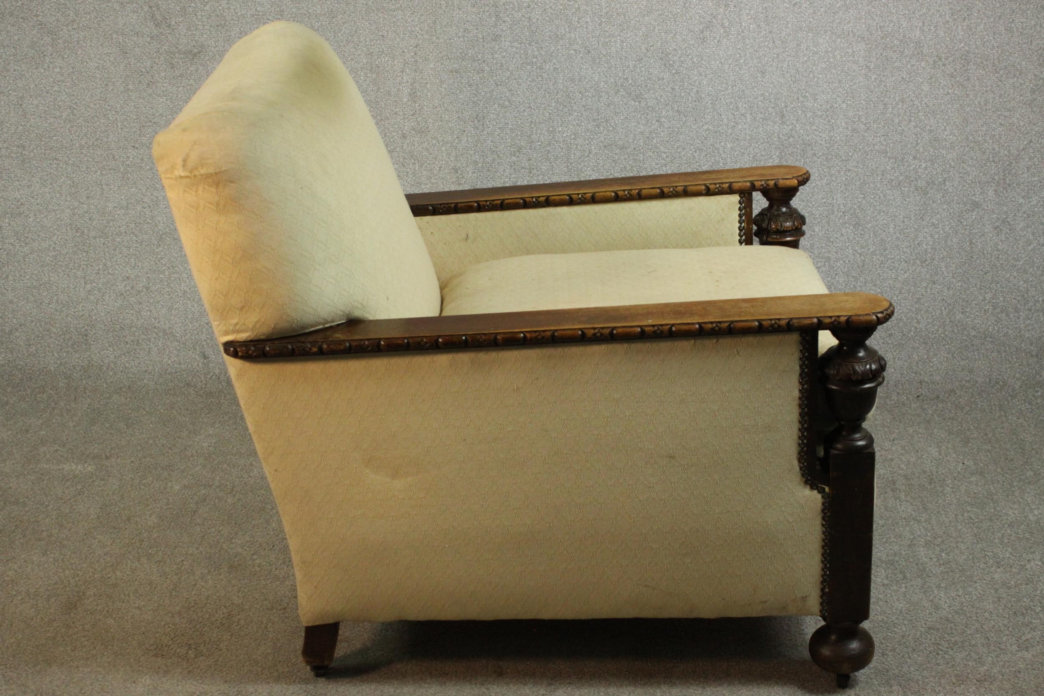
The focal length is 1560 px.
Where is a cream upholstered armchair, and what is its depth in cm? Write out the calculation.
Pixel: (524, 371)
Opposite edges: (169, 199), (869, 538)
Size in the image = sqrt((869 - 169)^2 + (538 - 199)^2) = 778 px
Actual size ≈ 94.3 cm
Distance = focal length * actual size / size in the image = 1560 * 94.3 / 778 = 189.1 cm
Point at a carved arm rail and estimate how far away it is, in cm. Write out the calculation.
Pixel: (584, 324)
Opposite edges: (224, 345), (892, 308)
Size in the image = sqrt((892 - 224)^2 + (345 - 308)^2) = 669 px
Actual size ≈ 77.6 cm
Distance = focal length * actual size / size in the image = 1560 * 77.6 / 669 = 181.0 cm
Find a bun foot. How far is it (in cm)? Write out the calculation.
Pixel: (842, 649)
Opposite edges: (808, 645), (873, 653)
Size in the image = sqrt((873 - 808)^2 + (653 - 645)^2) = 65 px
Actual size ≈ 8.1 cm
Distance = focal length * actual size / size in the image = 1560 * 8.1 / 65 = 194.4 cm
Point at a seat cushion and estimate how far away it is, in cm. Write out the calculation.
Pixel: (629, 278)
Opposite edges: (445, 287), (814, 268)
Size in the image = sqrt((814 - 445)^2 + (287 - 268)^2) = 369 px
Actual size ≈ 50.7 cm
Distance = focal length * actual size / size in the image = 1560 * 50.7 / 369 = 214.3 cm
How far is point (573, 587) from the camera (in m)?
1.956
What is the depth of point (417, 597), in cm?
197.9
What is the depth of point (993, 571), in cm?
216.3
